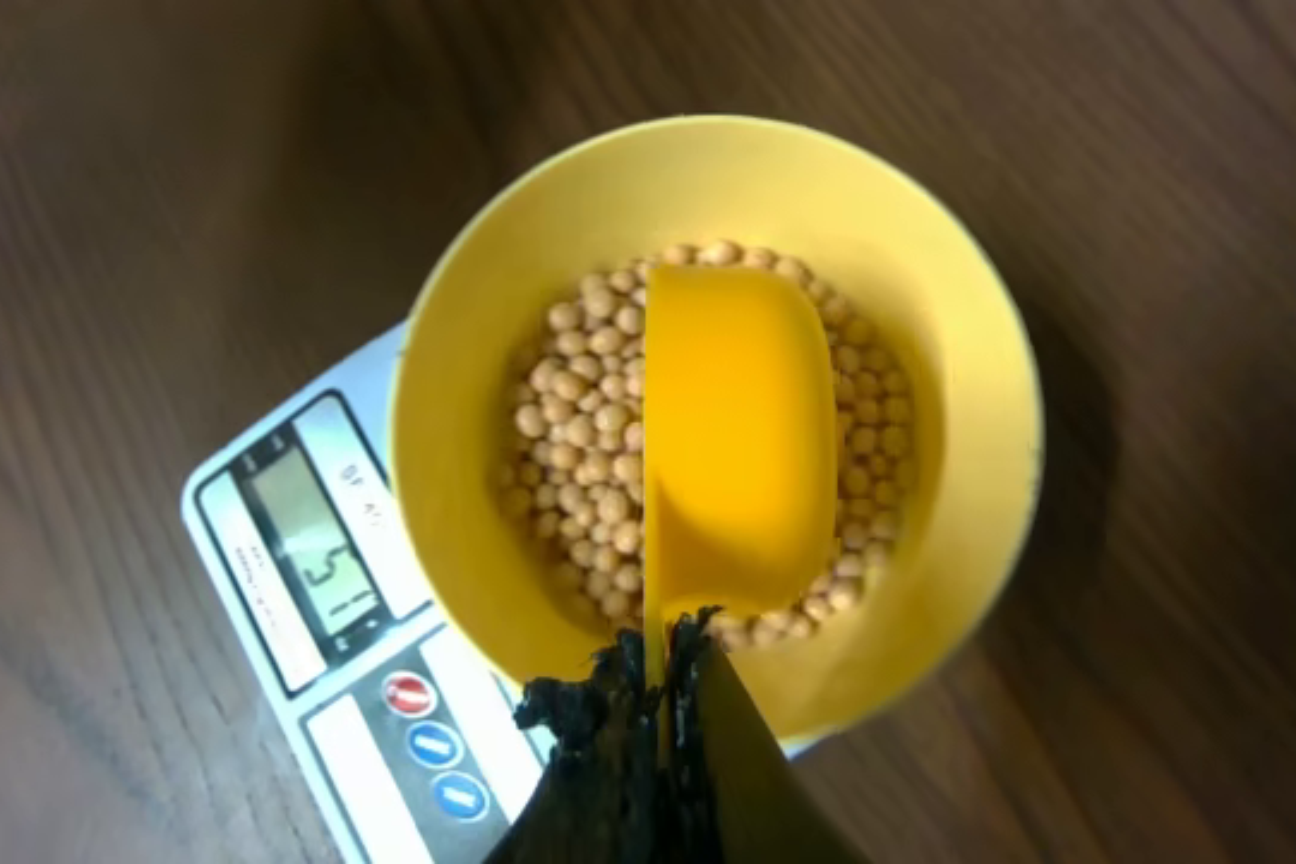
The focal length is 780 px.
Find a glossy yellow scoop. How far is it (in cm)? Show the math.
Position in the image: (733, 433)
Edges: (741, 270), (741, 615)
Apparent size = 615 − 270 = 345 px
True size ≈ 5.5 cm
Distance = focal length × true size ÷ apparent size = 780 × 5.5 ÷ 345 = 12.4 cm
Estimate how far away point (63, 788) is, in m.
0.23
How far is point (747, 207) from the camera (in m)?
0.17
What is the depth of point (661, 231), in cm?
18.1
